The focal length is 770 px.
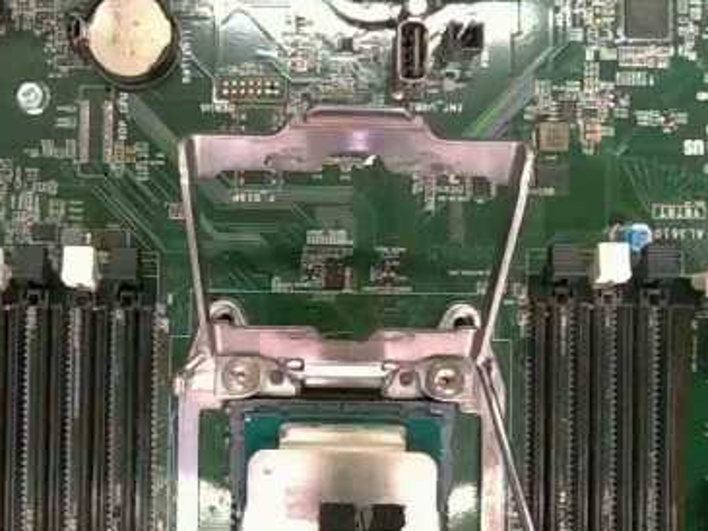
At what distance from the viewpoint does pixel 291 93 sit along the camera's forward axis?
7.12 inches

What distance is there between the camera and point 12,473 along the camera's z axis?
0.17 metres

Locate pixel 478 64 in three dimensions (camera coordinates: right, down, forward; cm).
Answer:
(2.9, -4.8, 18.3)

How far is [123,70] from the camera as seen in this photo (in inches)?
6.80

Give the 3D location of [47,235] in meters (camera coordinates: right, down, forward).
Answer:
(-0.072, -0.007, 0.177)

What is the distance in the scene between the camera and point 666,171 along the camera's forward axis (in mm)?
185

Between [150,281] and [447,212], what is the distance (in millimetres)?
71

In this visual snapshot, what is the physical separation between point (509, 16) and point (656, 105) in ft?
0.13

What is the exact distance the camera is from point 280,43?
0.593 feet

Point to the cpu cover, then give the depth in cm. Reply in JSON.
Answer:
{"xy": [354, 148], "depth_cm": 17.0}

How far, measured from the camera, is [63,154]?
0.584ft

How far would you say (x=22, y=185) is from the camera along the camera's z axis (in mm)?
178

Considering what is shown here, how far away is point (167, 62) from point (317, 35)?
0.04 meters

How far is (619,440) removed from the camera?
18.1 cm
